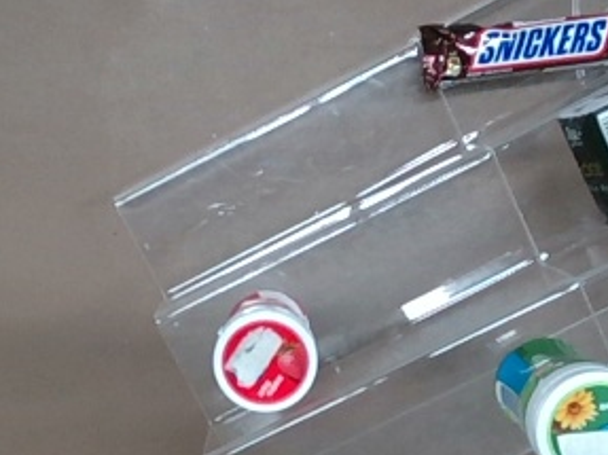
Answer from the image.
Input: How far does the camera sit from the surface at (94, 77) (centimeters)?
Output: 56.4
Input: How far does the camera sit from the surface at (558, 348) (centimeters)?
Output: 38.8
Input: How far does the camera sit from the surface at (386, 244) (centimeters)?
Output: 57.4
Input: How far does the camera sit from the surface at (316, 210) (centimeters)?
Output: 56.7
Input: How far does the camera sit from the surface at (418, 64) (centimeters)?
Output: 55.5
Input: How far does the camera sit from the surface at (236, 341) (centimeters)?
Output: 40.7
